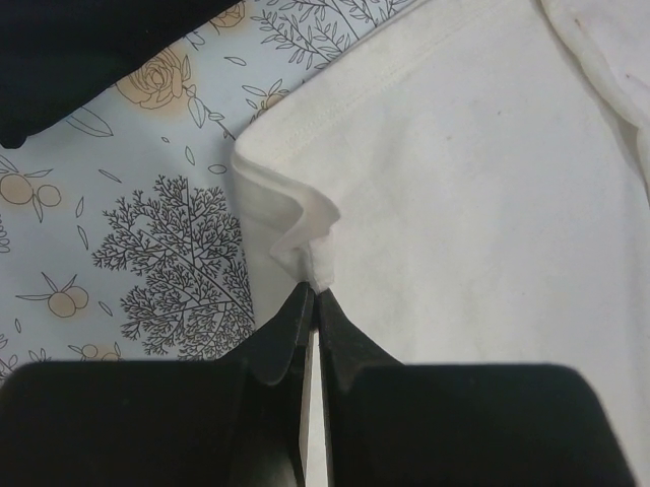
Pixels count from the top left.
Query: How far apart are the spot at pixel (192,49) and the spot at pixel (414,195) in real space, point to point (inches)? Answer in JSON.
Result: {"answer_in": 4.6}
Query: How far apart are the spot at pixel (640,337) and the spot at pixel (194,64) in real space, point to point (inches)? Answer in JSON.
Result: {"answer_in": 12.3}
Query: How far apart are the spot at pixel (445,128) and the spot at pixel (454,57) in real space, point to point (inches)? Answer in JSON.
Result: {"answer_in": 1.3}
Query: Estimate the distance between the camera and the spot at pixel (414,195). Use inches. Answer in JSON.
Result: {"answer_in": 7.7}
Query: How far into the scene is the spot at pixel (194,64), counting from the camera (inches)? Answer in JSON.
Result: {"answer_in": 6.2}
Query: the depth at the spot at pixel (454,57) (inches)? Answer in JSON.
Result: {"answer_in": 7.4}
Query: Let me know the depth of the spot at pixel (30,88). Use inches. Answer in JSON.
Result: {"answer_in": 5.1}
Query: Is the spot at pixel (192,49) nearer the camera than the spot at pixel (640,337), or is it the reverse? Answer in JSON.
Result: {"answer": "spot at pixel (192,49)"}
